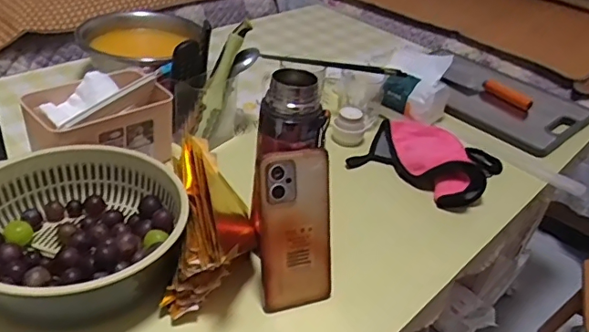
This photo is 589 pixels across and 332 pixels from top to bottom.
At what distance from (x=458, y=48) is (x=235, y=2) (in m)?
0.780

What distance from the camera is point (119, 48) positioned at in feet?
2.928

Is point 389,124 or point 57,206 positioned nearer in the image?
point 57,206

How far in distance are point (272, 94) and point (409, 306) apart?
423 millimetres

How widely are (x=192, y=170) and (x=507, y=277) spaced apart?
31.53 inches

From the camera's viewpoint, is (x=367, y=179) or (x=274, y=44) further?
(x=274, y=44)

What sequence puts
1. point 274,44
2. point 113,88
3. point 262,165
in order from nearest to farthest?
point 262,165
point 113,88
point 274,44

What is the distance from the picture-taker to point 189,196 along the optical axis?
572 mm

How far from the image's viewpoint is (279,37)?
1.220 m

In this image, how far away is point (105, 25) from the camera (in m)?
0.899

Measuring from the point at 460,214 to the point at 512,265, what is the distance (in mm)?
437

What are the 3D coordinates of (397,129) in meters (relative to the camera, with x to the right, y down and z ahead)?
(0.169, -0.059, 0.856)

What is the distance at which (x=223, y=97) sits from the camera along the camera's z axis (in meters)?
0.745

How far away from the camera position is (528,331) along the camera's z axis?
118.2 cm

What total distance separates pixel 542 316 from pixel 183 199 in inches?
39.95

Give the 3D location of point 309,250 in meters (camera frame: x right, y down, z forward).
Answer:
(0.015, 0.086, 0.530)

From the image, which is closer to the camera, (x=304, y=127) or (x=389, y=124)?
(x=304, y=127)

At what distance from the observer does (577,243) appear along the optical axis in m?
1.474

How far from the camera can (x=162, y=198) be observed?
1.997 ft

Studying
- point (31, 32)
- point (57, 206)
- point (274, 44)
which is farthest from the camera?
point (31, 32)

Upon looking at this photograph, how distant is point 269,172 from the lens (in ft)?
1.615

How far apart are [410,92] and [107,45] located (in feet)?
1.683

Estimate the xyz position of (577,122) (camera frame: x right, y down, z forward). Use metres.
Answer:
(0.502, -0.077, 0.923)
